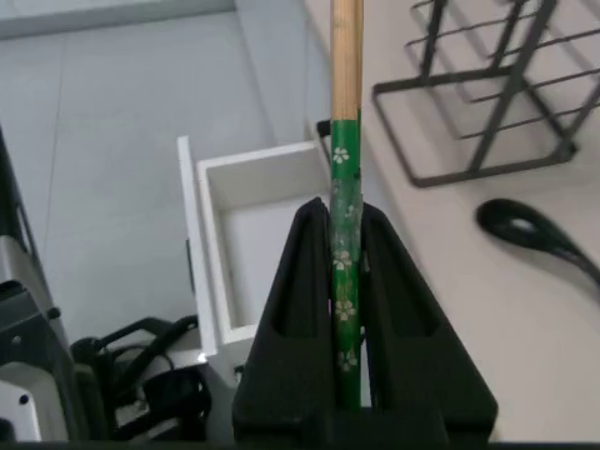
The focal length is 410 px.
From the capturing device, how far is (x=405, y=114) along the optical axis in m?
0.366

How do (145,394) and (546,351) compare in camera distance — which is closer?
(546,351)

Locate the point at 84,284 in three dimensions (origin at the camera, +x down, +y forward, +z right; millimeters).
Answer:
(174, 1207, -630)

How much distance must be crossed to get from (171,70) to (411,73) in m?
1.370

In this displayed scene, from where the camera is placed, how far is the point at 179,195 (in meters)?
1.294

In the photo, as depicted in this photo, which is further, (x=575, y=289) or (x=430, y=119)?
(x=430, y=119)

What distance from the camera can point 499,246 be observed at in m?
0.303

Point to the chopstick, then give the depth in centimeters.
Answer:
(346,75), 10.9 centimeters

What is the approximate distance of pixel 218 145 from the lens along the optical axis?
1.354 metres

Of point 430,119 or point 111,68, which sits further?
point 111,68

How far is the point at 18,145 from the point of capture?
1.481 meters

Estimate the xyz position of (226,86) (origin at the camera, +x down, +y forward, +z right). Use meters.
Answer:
(-0.496, 1.477, -0.264)

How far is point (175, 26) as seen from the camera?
1.680m

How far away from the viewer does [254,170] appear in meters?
0.759

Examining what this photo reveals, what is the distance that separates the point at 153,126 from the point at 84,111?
0.302 metres

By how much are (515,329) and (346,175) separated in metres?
0.229

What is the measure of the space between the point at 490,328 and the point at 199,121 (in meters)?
1.305

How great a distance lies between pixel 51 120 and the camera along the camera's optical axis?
1518mm

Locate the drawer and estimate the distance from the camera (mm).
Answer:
(251,250), 774 mm
